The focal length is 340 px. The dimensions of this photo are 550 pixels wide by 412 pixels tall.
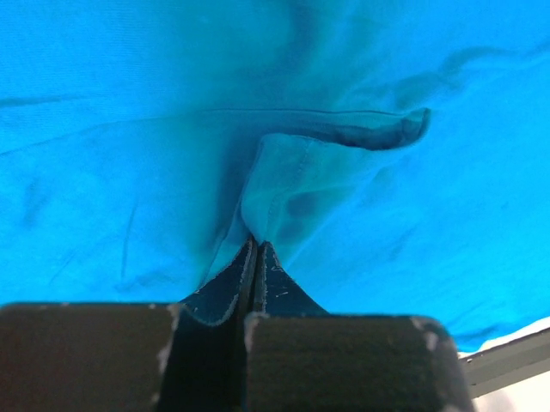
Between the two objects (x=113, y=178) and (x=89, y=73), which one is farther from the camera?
(x=113, y=178)

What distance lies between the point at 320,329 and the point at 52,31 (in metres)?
0.10

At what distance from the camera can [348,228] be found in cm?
16.5

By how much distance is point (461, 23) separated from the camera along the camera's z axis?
0.11 m

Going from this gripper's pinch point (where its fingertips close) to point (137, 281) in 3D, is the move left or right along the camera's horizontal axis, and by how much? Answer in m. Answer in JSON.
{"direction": "left", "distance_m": 0.056}

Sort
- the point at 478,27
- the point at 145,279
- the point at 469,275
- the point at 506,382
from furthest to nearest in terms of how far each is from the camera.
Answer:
the point at 506,382 → the point at 469,275 → the point at 145,279 → the point at 478,27

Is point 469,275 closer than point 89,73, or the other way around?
point 89,73

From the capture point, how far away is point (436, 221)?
7.01 inches

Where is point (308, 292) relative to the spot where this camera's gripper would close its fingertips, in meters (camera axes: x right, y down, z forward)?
(0.025, 0.030, 0.042)

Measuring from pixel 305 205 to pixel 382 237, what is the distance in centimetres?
5.4

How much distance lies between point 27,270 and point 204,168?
8.4cm

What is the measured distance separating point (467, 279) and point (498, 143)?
110 millimetres

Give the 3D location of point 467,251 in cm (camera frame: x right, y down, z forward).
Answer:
(11.9, 2.6, 20.4)

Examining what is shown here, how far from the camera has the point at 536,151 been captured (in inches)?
6.47

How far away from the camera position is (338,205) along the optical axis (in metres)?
0.15

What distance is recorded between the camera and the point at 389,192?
155 millimetres

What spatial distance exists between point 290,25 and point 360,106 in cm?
4.0

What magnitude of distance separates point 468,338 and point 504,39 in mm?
250

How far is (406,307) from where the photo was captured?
0.23 meters

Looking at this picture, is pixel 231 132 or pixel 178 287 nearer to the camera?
pixel 231 132

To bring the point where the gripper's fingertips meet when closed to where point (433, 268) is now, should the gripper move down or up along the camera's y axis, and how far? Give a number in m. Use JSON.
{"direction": "down", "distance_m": 0.019}

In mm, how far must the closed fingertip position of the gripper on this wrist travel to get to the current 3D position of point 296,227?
19

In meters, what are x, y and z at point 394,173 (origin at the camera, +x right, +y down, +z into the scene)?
(0.053, -0.015, 0.148)

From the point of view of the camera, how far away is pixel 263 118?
0.12m

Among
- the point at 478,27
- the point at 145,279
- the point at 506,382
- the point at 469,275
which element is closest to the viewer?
the point at 478,27

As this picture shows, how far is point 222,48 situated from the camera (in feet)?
0.32

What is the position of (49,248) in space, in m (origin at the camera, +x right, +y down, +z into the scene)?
(-0.087, 0.016, 0.129)
